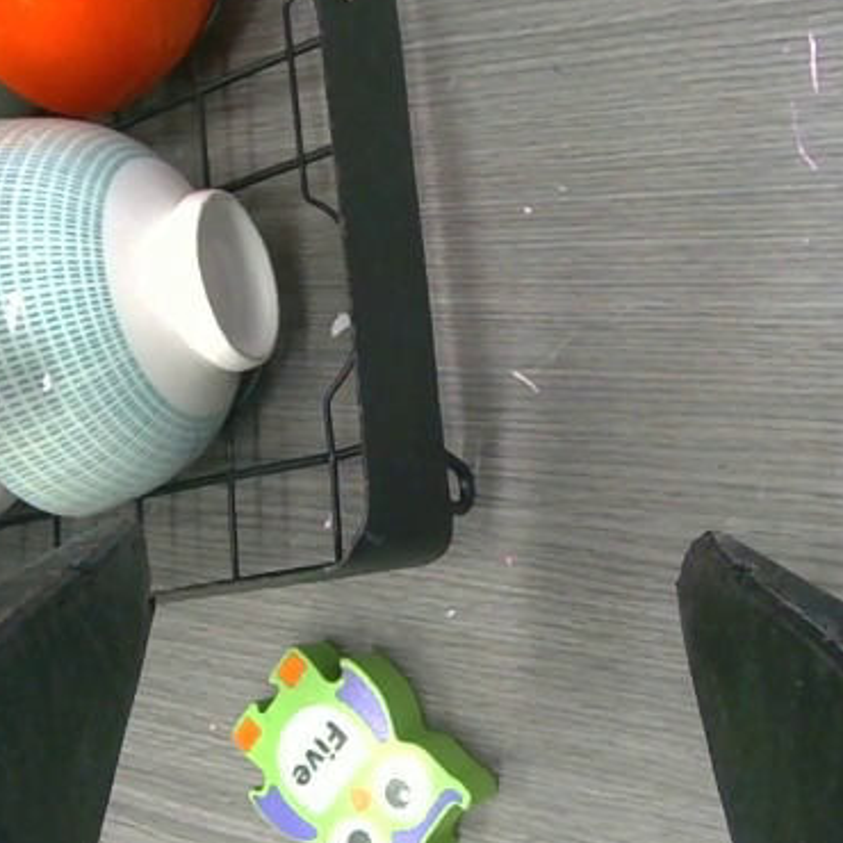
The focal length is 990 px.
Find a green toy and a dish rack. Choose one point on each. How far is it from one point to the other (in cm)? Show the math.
Green toy: pixel (374, 784), depth ≈ 27.1 cm
Dish rack: pixel (320, 495), depth ≈ 31.0 cm
Difference in the image plane ≈ 8.0 cm
Depth difference = 31.0 − 27.1 = 3.9 cm
Total distance = √(difference in the image plane² + depth difference²) = √(8.0² + 3.9²) = 8.9 cm
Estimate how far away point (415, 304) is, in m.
0.264
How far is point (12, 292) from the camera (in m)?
0.226
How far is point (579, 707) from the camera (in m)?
0.268
